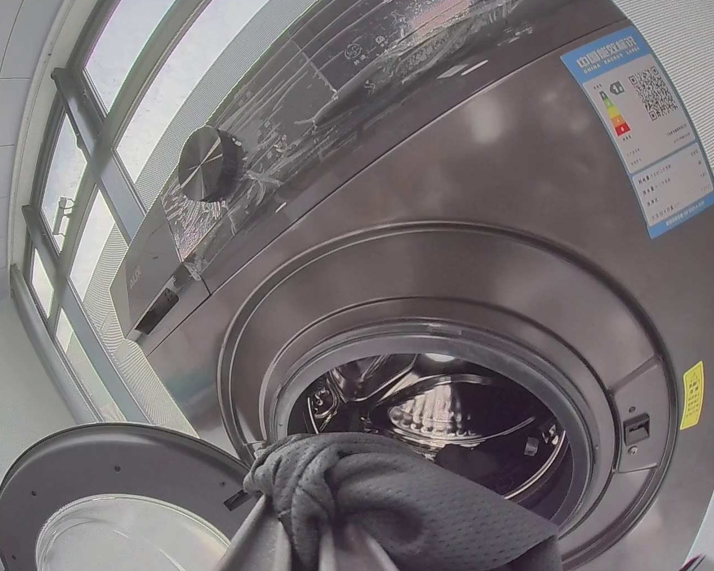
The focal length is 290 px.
Measured from the camera, the point at <384, 155> is 17.2 centimeters away.
Measured from the camera, the point at <523, 319> is 18.1 centimeters away.
Measured from the camera, the point at <141, 187> is 126.4 centimeters away.
Measured from the camera, the point at <550, 274> is 16.5 centimeters away.
Measured from the camera, the point at <535, 218> is 15.7 centimeters away.
Measured from the camera, the point at <106, 198> is 116.4 centimeters away.
